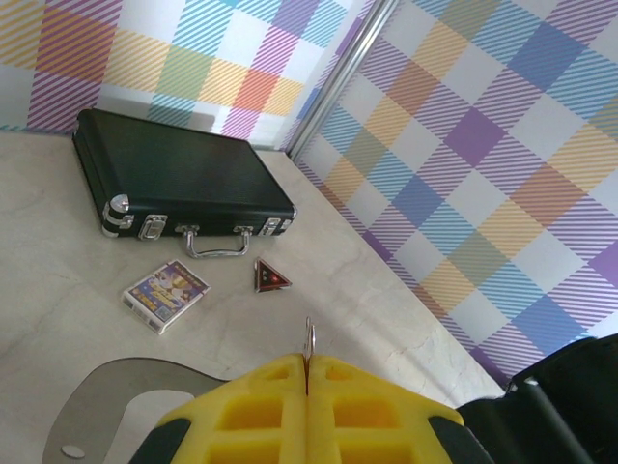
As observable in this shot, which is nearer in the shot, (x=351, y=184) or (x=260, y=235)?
(x=260, y=235)

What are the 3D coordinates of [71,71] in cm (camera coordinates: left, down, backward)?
(33.0, -23.1, -53.5)

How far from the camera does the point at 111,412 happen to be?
328 mm

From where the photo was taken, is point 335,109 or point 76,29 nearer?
point 76,29

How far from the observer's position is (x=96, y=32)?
1.710 ft

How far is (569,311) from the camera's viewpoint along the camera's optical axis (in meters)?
0.697

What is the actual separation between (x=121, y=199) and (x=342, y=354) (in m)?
0.357

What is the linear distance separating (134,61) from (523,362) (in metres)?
0.892

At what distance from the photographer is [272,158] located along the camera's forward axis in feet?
2.968

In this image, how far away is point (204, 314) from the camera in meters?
0.464

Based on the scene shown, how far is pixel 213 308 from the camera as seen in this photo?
47.8 cm

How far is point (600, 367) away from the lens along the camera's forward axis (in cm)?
20.9

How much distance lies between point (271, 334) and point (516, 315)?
0.532 meters

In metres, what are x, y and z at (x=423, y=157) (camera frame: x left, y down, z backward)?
(-0.264, -0.167, -0.832)

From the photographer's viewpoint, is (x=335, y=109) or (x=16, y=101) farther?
(x=335, y=109)

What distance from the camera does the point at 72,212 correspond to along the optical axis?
0.468 metres

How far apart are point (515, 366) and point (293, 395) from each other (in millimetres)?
847

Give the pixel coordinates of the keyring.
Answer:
(309, 336)
